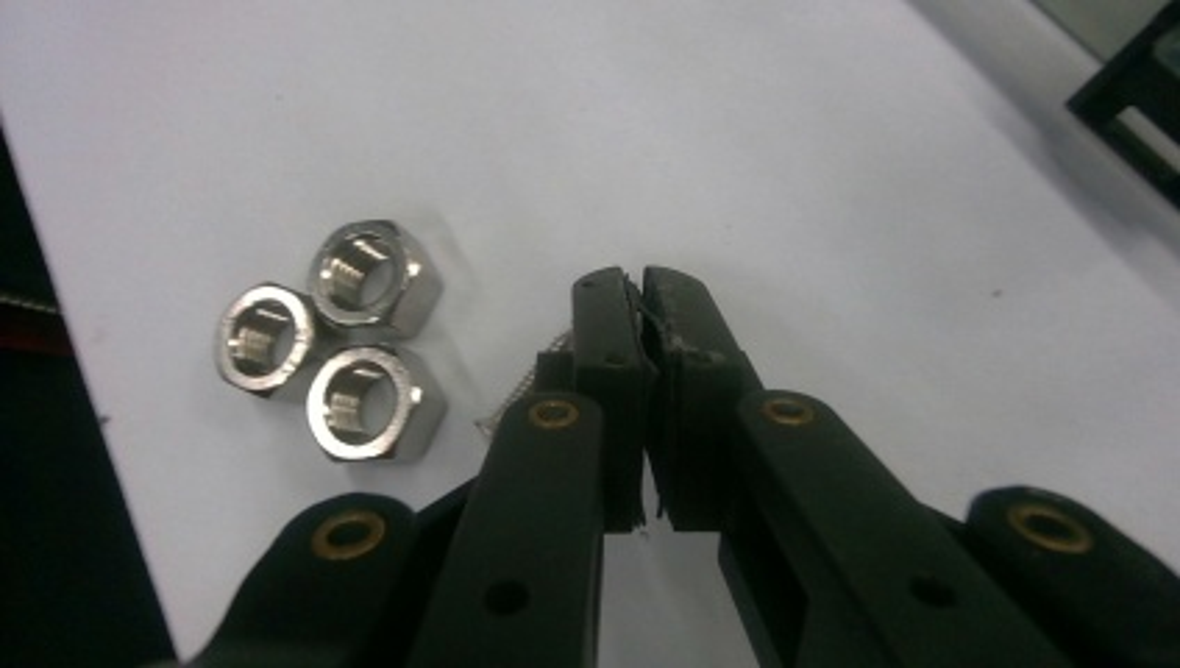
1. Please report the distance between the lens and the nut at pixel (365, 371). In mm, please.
110
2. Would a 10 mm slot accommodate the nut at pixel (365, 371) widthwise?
nope
